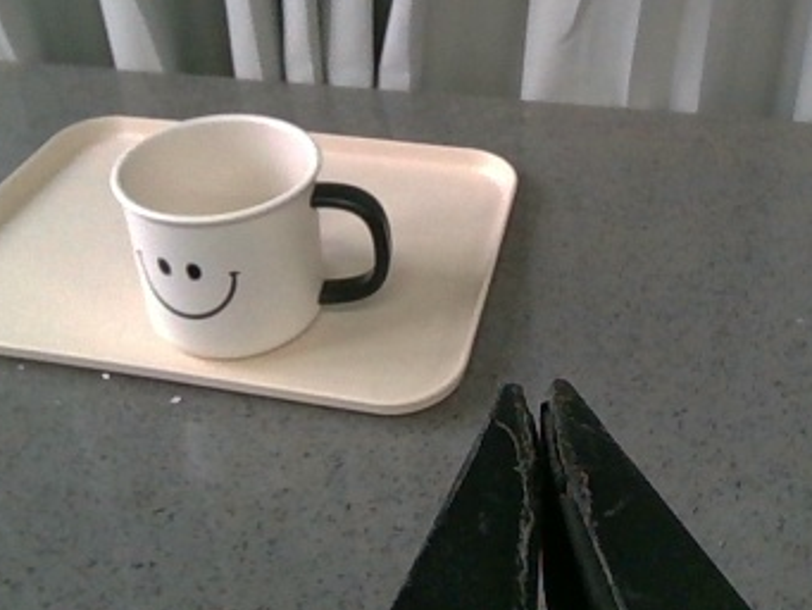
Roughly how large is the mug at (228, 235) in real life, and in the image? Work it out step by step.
Real span ≈ 10.7 cm
Endpoints: (137, 261), (369, 195)
Span in pixels = sqrt((369 - 137)^2 + (261 - 195)^2) = 241 px
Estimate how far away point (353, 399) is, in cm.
41.4
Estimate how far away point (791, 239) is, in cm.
53.7
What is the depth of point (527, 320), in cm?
47.7
